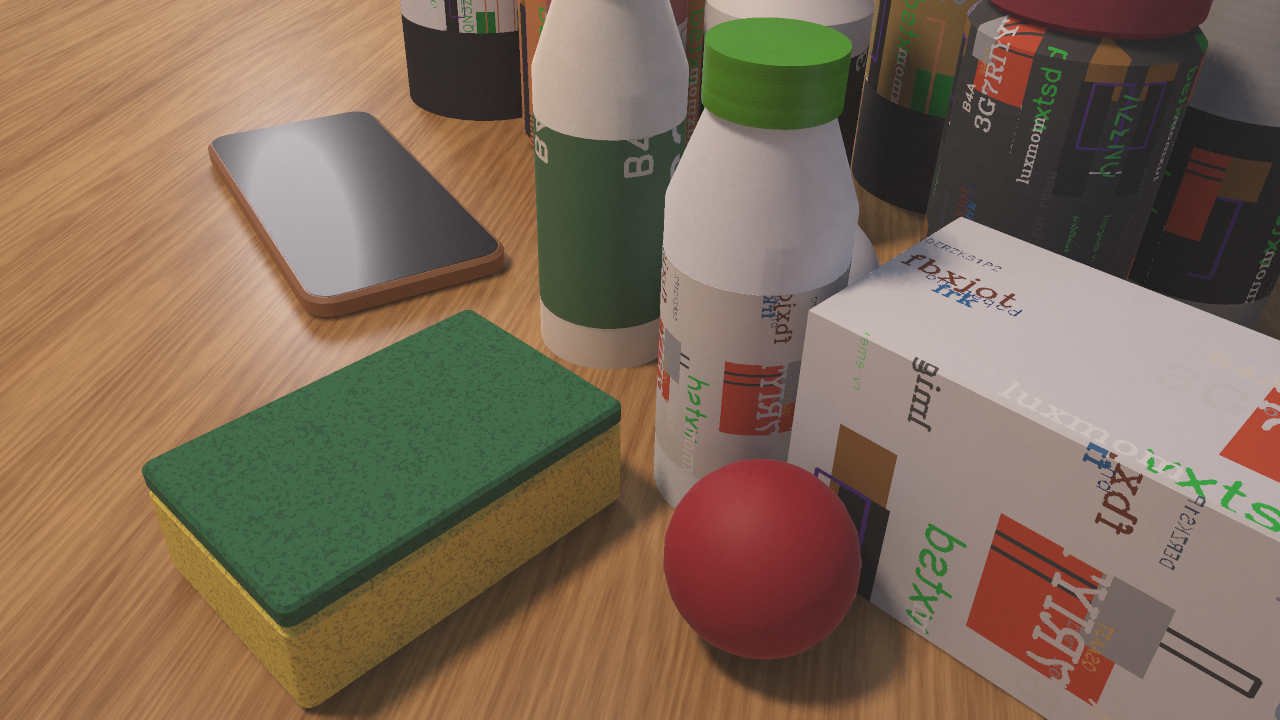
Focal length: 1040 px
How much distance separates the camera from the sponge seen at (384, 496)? 22.3 cm.
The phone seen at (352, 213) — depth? 37.8 cm.
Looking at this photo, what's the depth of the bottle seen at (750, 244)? 21.5 cm.
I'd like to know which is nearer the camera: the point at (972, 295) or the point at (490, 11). The point at (972, 295).
